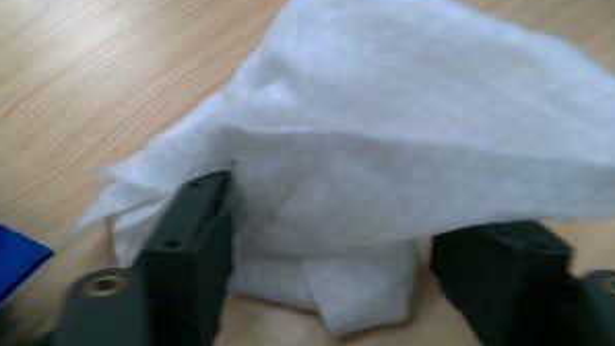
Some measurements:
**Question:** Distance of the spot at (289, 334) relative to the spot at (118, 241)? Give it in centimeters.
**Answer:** 4.4 cm

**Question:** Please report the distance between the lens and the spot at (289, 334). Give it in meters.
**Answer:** 0.102 m

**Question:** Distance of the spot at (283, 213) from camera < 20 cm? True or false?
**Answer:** true

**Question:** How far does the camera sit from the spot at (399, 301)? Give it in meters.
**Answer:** 0.092 m

